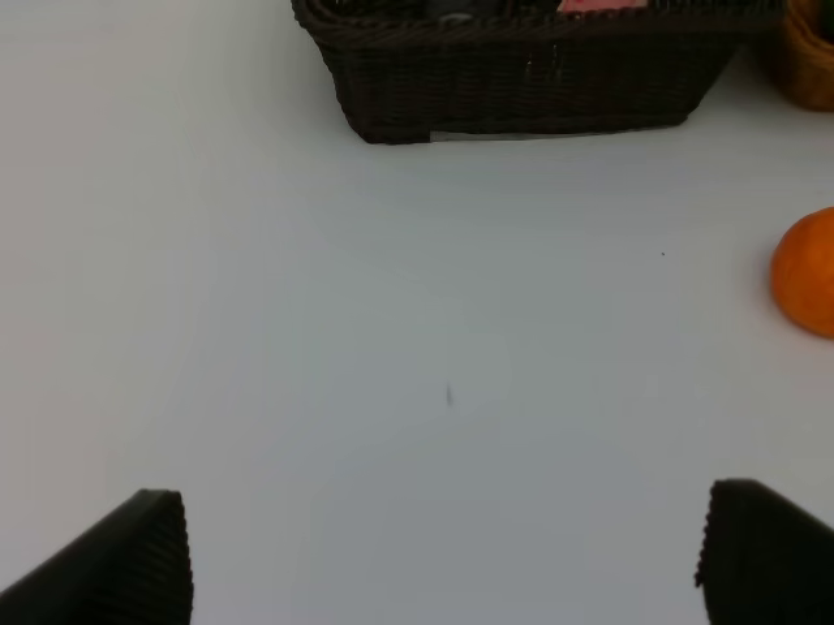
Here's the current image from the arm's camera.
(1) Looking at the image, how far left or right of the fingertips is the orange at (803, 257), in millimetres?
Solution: 211 mm right or so.
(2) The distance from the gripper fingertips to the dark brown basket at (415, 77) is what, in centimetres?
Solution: 40.5 cm in a straight line.
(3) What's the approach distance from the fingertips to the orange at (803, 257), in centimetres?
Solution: Approx. 32.1 cm.
